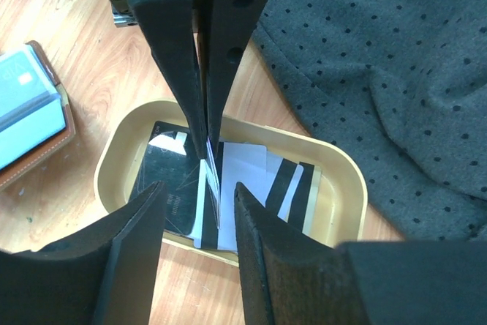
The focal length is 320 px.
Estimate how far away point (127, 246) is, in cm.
8.2
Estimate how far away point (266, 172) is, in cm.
25.7
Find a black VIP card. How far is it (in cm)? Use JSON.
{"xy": [170, 162], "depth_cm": 26.1}
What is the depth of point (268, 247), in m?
0.073
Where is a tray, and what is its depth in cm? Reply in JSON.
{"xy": [343, 192], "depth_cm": 24.9}
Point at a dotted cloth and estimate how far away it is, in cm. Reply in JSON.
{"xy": [392, 50], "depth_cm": 26.9}
